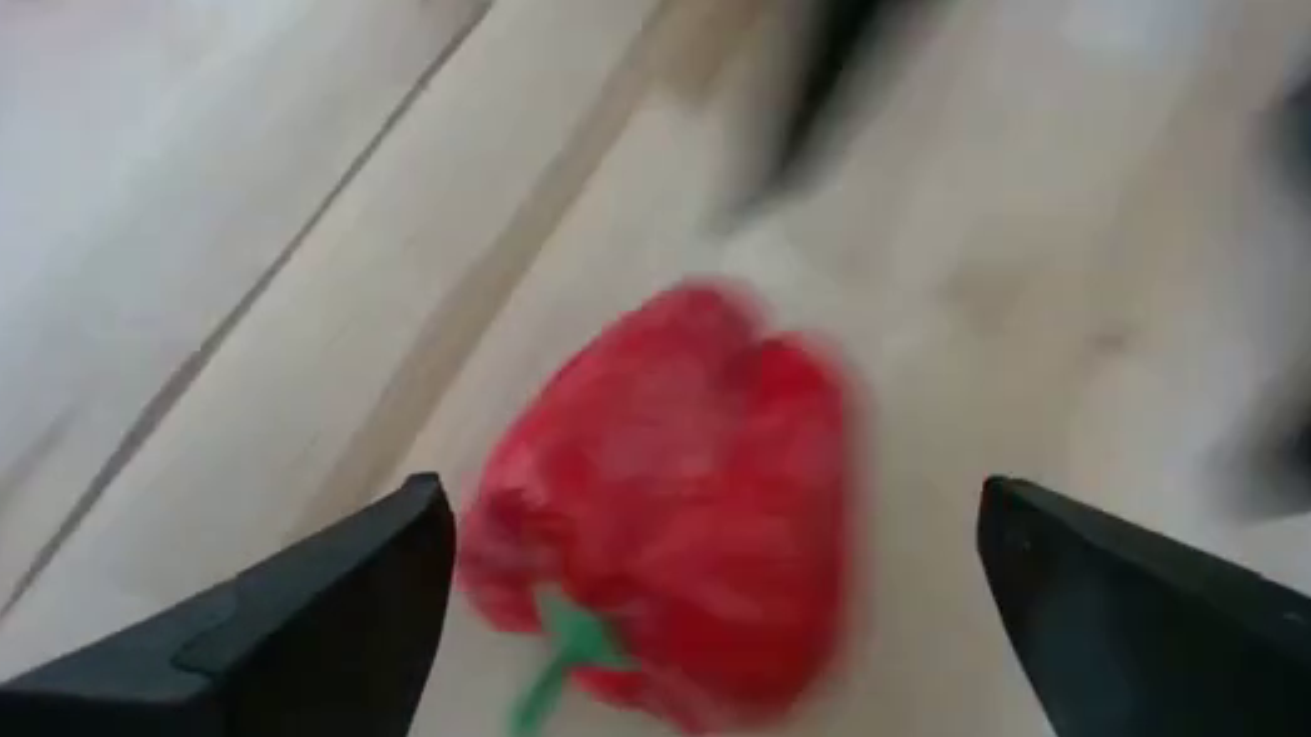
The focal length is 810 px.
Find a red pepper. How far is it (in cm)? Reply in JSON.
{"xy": [655, 522], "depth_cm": 11.4}
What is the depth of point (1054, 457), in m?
0.202
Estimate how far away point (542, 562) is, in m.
0.119
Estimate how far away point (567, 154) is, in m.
0.196
